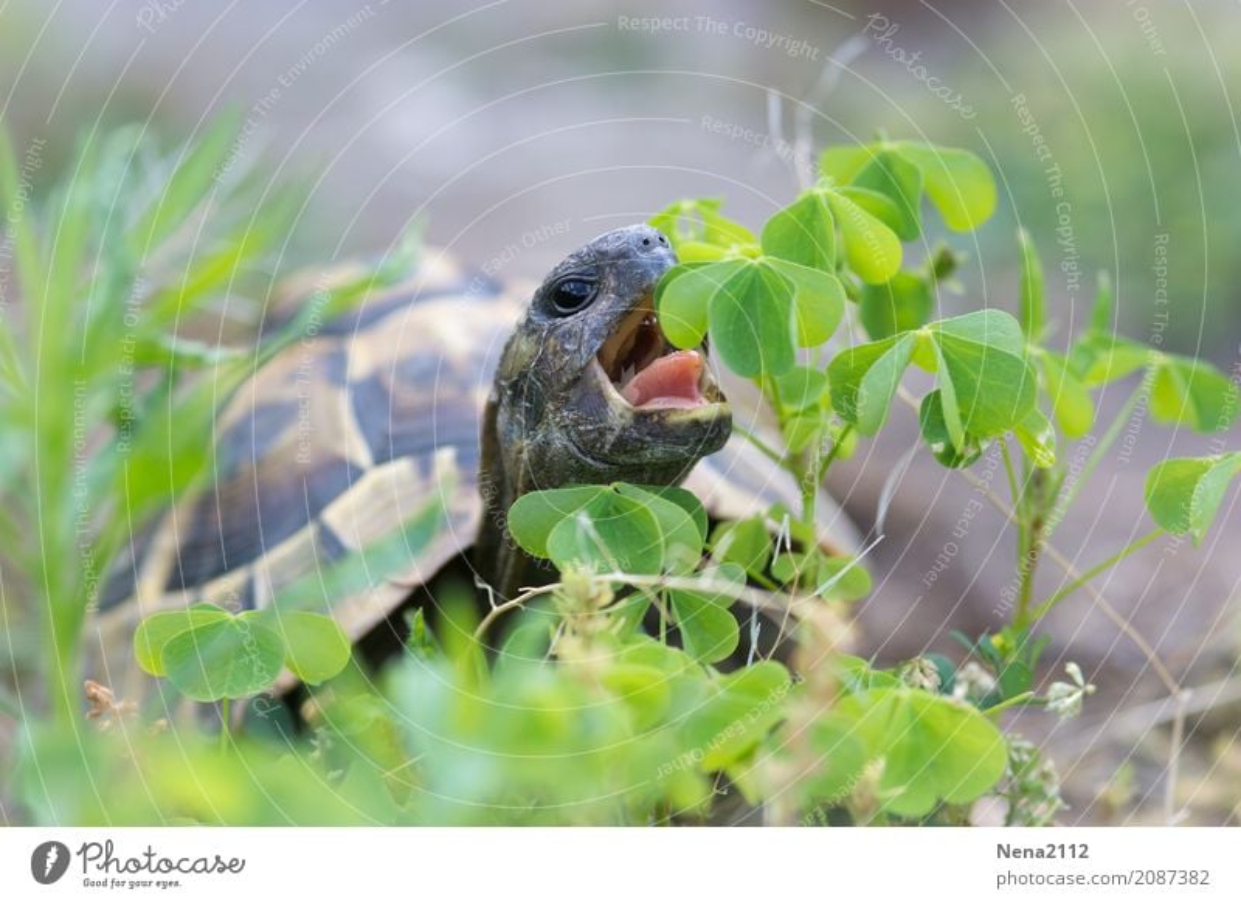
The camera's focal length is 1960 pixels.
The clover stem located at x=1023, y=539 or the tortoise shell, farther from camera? the tortoise shell
